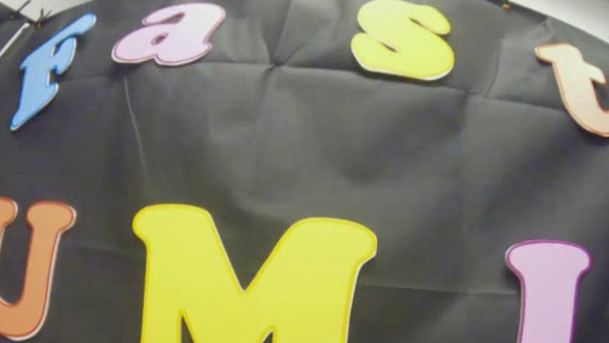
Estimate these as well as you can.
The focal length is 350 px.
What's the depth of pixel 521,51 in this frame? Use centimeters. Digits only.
56.4
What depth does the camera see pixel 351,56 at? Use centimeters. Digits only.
57.5
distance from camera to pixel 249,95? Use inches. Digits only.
21.8
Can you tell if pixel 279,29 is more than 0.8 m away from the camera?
nope
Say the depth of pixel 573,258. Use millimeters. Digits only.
386
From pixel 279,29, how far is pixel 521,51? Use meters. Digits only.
0.492
